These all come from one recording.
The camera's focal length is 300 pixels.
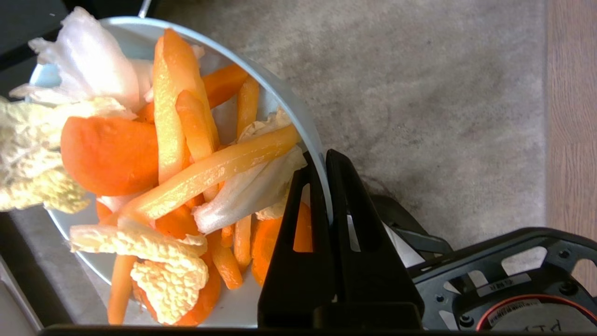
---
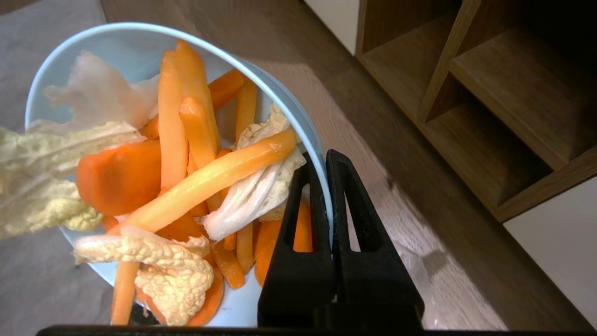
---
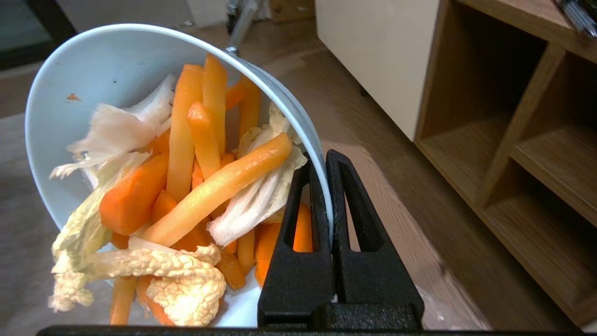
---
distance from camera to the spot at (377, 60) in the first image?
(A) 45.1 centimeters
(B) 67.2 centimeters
B

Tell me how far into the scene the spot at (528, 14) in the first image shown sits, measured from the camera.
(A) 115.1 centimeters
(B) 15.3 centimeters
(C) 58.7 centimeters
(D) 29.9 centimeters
C

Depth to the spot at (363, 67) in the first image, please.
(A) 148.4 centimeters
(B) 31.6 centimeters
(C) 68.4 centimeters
C

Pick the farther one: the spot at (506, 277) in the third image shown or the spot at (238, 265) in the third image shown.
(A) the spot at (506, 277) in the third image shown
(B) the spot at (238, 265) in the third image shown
A

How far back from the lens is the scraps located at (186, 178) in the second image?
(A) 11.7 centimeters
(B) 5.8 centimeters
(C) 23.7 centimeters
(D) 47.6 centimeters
A

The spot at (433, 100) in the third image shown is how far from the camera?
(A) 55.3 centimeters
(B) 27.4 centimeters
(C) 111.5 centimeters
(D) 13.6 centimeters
A

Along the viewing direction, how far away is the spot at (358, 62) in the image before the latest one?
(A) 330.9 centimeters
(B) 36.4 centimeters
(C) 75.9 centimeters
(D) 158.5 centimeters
C

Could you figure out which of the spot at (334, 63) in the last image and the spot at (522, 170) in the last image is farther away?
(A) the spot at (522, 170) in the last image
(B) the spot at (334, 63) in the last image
B

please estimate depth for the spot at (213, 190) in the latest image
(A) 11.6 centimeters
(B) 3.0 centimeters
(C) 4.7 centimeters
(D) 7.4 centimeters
A

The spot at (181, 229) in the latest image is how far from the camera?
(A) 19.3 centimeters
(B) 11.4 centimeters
B

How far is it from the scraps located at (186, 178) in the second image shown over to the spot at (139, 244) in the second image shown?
2.9 centimeters

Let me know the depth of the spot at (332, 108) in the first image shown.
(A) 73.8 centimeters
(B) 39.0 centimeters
A

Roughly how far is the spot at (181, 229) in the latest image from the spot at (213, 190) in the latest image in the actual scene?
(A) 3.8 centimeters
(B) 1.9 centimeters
B

